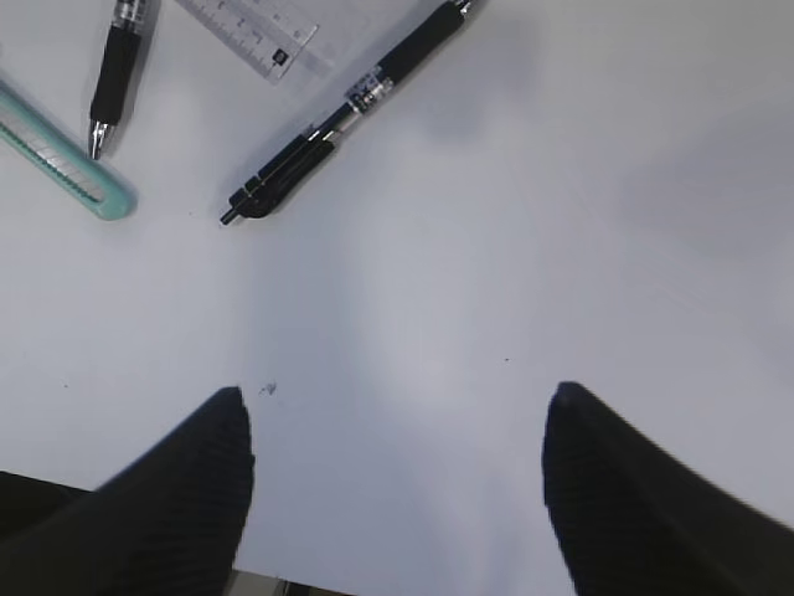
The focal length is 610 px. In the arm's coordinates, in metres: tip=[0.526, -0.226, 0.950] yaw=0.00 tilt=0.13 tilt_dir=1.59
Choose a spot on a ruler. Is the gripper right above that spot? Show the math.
Ruler: at (268, 31)
Where the gripper would land: (388, 227)
Error right in the image ≈ -0.046 m
Error up in the image ≈ 0.079 m
Image right, in the arm's axes = (cos(yaw), sin(yaw)) = (cos(0.00), sin(0.00)) = (1.000, 0.000)
Image up, in the arm's axes = (-sin(yaw), cos(yaw)) = (0.000, 1.000)
Move = error right * image right + error up * image up = -0.046 * (1.000, 0.000) + 0.079 * (0.000, 1.000) = (-0.046, 0.079) m
Target = tip + move = (0.526, -0.226) + (-0.046, 0.079) = (0.480, -0.147) m
Distance to move = sqrt((-0.046)^2 + 0.079^2) = 0.091 m
Lined up (within 0.02 m)? 0.091 >= 0.02, so no
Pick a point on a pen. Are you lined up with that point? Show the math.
Pen: at (266, 191)
Where the gripper would land: (388, 227)
Error right in the image ≈ -0.052 m
Error up in the image ≈ 0.017 m
Image right, in the arm's axes = (cos(yaw), sin(yaw)) = (cos(0.00), sin(0.00)) = (1.000, 0.000)
Image up, in the arm's axes = (-sin(yaw), cos(yaw)) = (0.000, 1.000)
Move = error right * image right + error up * image up = -0.052 * (1.000, 0.000) + 0.017 * (0.000, 1.000) = (-0.052, 0.017) m
Target = tip + move = (0.526, -0.226) + (-0.052, 0.017) = (0.474, -0.209) m
Distance to move = sqrt((-0.052)^2 + 0.017^2) = 0.055 m
Lined up (within 0.02 m)? 0.055 >= 0.02, so no
